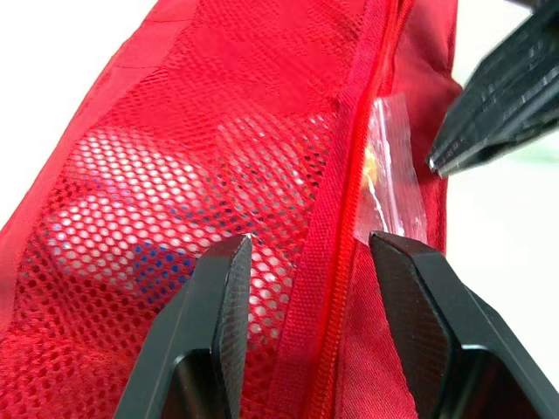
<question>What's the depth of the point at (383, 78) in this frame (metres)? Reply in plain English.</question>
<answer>Relative to the camera, the point at (383, 78) sits at a depth of 0.149m.</answer>
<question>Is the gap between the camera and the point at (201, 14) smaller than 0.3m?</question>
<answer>yep</answer>
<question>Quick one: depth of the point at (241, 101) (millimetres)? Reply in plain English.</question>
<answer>The z-distance from the camera to the point at (241, 101) is 147mm.</answer>
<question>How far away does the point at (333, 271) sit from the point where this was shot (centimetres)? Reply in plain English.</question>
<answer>Looking through the camera, the point at (333, 271) is about 10.6cm away.</answer>
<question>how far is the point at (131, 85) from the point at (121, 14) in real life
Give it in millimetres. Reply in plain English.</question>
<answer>Measured point to point, the point at (121, 14) and the point at (131, 85) are 80mm apart.</answer>
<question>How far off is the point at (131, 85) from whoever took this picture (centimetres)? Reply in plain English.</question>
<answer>The point at (131, 85) is at a depth of 16.3cm.</answer>
